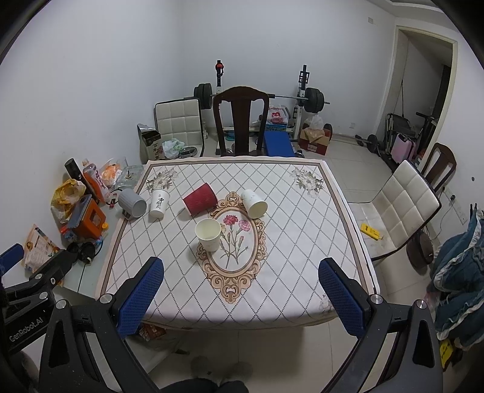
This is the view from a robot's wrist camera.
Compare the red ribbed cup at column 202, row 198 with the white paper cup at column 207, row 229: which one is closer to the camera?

white paper cup

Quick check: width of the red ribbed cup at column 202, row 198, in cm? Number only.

10.2

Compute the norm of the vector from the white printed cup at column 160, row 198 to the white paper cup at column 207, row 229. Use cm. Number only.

23.7

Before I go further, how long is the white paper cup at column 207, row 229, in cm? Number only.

9.8

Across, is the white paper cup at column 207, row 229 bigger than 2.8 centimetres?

Yes

